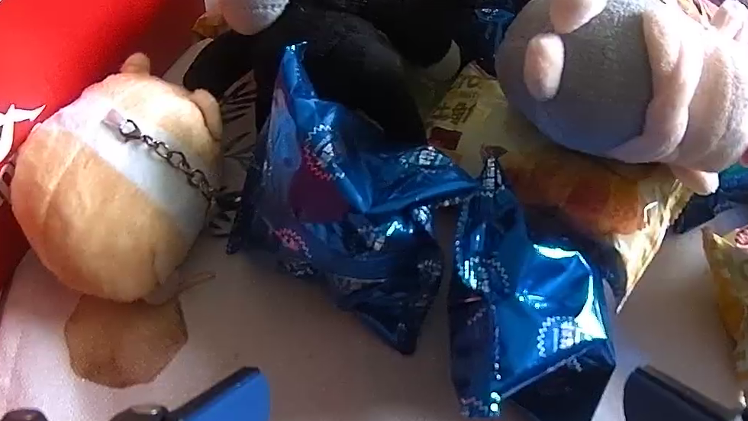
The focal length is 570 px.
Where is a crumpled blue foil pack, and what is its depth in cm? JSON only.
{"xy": [528, 327], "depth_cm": 16.5}
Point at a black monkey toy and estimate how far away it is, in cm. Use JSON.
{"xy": [327, 7], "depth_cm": 20.1}
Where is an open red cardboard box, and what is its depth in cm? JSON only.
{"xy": [21, 43], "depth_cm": 15.9}
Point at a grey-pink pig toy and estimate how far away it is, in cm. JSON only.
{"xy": [632, 75], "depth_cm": 16.6}
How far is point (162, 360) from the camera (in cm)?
20.3
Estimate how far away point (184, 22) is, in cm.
26.4
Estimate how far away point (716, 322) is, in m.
0.234
